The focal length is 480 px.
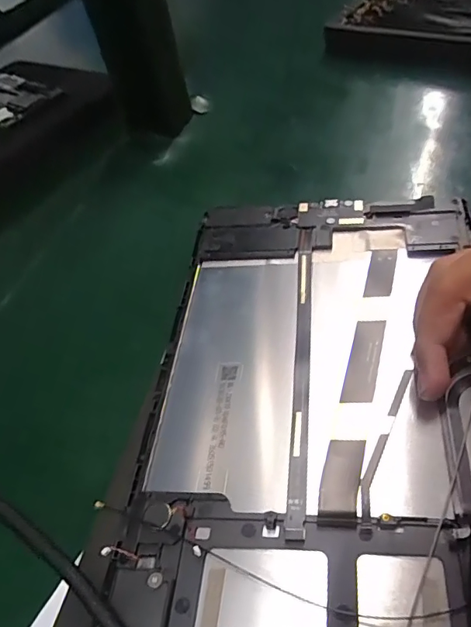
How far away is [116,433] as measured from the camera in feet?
0.747

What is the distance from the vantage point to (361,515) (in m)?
0.155

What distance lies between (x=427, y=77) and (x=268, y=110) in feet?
0.467

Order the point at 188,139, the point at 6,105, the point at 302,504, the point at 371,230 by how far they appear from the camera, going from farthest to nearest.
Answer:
the point at 6,105 > the point at 188,139 > the point at 371,230 > the point at 302,504

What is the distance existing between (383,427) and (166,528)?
0.089m

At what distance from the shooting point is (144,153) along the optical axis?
1.314ft

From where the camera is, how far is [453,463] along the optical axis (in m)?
0.162

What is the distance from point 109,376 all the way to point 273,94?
1.037 feet

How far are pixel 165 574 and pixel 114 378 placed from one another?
0.122m

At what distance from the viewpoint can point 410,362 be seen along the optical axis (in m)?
0.197

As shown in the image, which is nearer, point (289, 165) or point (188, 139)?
point (289, 165)

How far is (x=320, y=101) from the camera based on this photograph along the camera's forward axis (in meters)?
0.424

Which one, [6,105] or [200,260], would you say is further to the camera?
[6,105]

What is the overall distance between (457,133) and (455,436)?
267mm

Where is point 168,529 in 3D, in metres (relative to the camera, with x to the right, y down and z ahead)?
(-0.023, 0.077, 0.163)

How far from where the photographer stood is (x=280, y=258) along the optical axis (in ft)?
0.842

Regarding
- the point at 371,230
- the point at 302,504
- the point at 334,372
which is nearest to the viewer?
the point at 302,504

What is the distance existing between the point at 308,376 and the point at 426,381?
0.163ft

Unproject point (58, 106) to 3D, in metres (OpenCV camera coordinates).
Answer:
(-0.149, -0.176, 0.462)

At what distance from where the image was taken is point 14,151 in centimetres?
43.5

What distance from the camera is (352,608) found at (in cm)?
13.6

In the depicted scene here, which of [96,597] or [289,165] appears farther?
[289,165]

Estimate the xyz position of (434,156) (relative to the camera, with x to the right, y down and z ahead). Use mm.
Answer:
(144, -109, 340)
